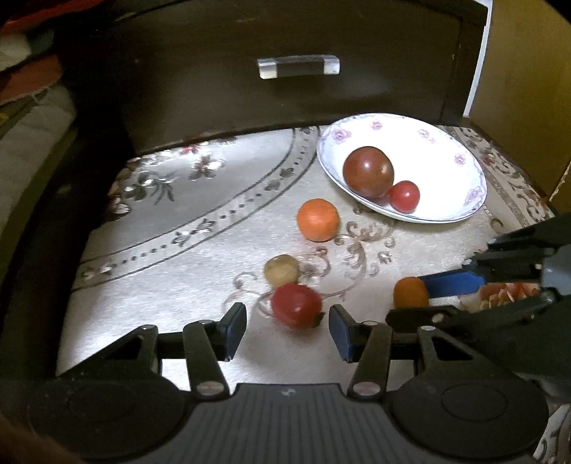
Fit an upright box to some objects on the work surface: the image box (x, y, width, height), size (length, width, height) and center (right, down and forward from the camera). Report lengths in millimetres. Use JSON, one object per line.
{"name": "orange fruit", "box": [297, 198, 43, 44], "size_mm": [32, 26, 26], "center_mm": [26, -6, 212]}

